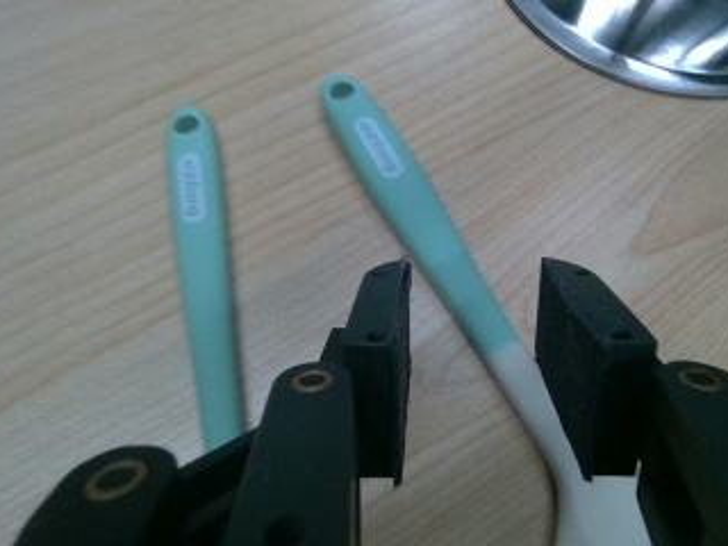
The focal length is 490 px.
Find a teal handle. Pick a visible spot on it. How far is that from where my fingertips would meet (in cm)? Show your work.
Where the fingertips would meet: pixel (468, 301), depth ≈ 11.2 cm
Teal handle: pixel (196, 196), depth ≈ 14.2 cm
Ahead = object depth − fingertip depth = 14.2 − 11.2 = 3.0 cm
Right of the fingertips ≈ -7.6 cm
Down from the fingertips ≈ -2.8 cm
Total distance = √(ahead² + right² + down²) = √(3.0² + (-7.6)² + (-2.8)²) = 8.6 cm
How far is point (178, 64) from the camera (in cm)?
16.9
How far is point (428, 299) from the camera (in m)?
0.140
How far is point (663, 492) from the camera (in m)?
0.067
